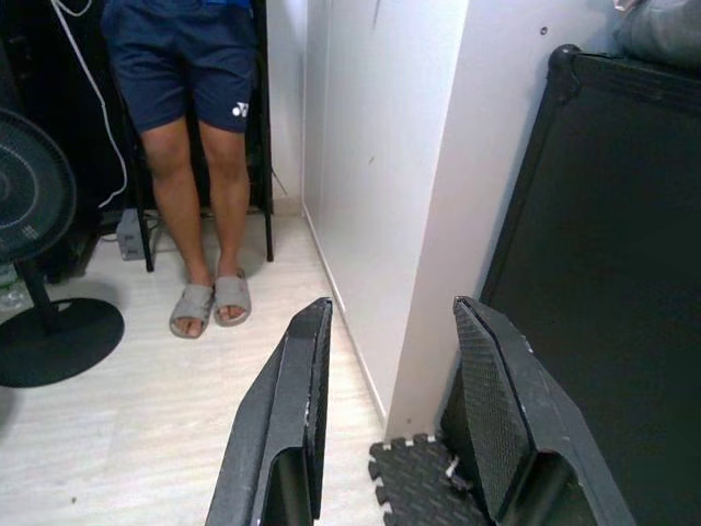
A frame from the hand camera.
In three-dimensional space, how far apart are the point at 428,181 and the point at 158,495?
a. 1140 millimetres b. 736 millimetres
b
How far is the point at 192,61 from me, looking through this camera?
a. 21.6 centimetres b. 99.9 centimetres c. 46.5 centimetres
b
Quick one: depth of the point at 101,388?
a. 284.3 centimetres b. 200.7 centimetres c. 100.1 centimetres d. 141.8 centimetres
c
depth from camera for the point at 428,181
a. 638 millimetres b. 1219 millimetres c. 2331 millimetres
a
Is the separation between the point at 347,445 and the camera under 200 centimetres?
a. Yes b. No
a
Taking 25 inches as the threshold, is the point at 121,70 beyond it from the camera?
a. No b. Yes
b
